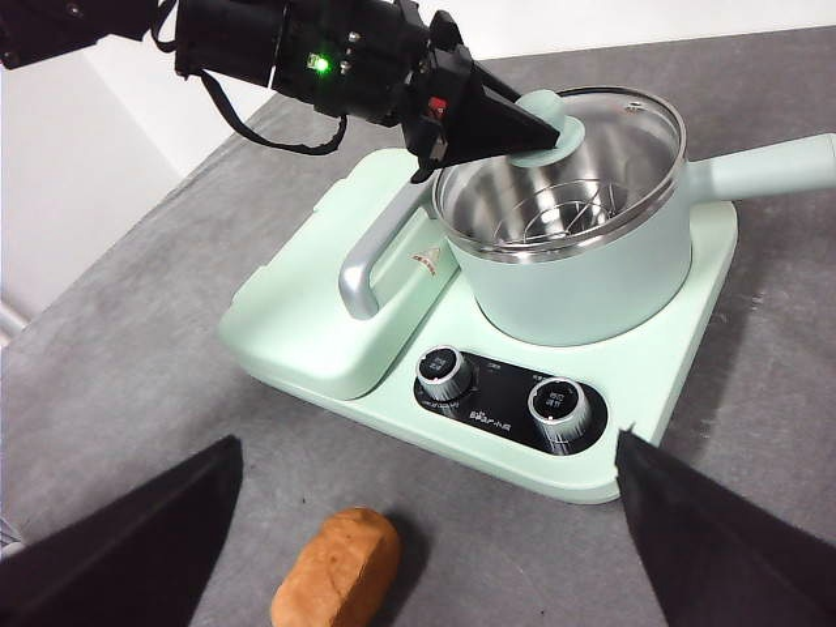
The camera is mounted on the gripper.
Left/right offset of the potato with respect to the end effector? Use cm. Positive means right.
-5.4
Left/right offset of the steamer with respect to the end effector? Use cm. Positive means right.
8.5
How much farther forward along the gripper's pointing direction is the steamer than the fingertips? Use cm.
21.9
